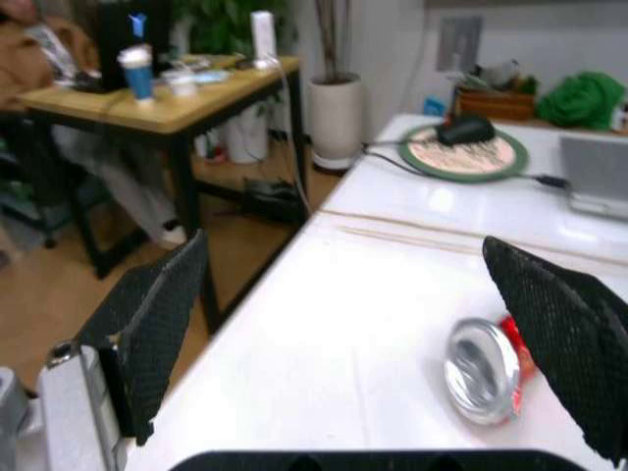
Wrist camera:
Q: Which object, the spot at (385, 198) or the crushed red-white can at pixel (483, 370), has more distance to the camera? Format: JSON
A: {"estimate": "spot at (385, 198)"}
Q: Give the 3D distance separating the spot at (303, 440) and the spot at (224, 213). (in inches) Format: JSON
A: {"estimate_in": 77.9}
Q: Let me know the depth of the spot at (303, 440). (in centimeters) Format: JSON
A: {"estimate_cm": 25.0}
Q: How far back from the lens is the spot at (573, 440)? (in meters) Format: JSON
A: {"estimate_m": 0.235}
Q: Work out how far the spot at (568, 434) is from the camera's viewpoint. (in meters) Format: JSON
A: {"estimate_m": 0.237}
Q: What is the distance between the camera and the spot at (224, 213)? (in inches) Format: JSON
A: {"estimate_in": 83.8}
